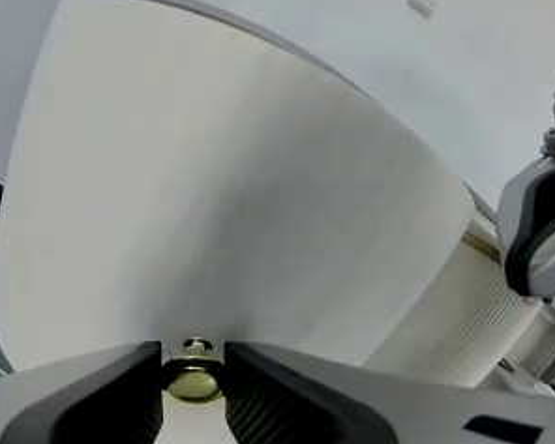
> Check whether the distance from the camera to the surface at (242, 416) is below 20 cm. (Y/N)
Y.
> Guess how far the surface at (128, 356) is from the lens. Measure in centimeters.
Around 8.7 cm.
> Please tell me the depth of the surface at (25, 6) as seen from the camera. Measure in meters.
Around 0.580 m.
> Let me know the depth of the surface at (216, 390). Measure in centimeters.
Around 10.1 cm.
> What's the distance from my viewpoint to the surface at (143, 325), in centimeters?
Around 10.3 cm.
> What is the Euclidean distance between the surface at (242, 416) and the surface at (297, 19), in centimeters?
Around 95.7 cm.
